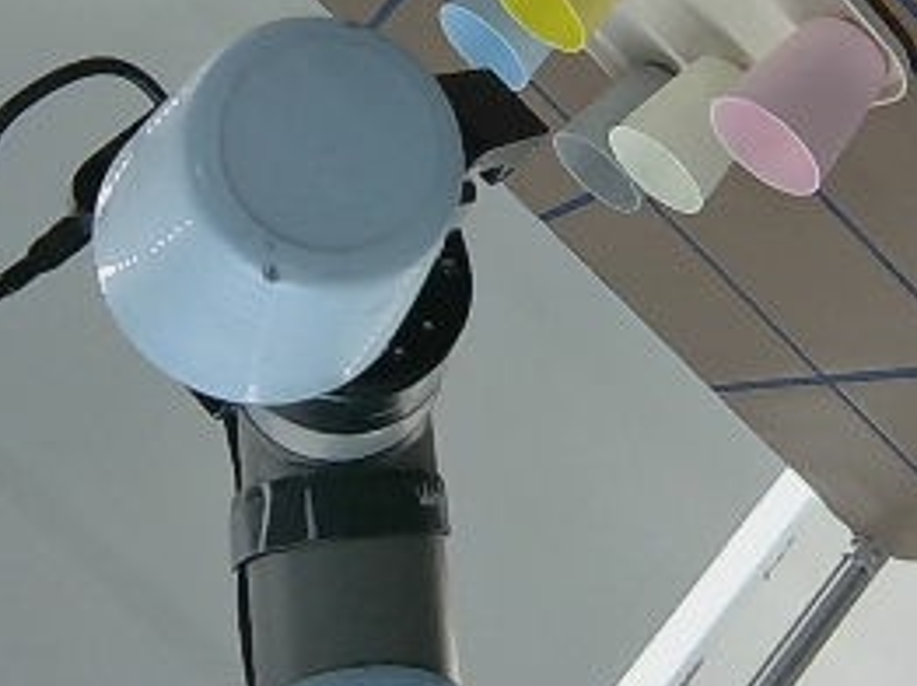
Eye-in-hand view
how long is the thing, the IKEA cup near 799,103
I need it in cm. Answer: 10.3
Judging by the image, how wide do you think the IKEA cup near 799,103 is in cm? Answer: 6.7
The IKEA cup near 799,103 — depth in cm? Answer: 89.4
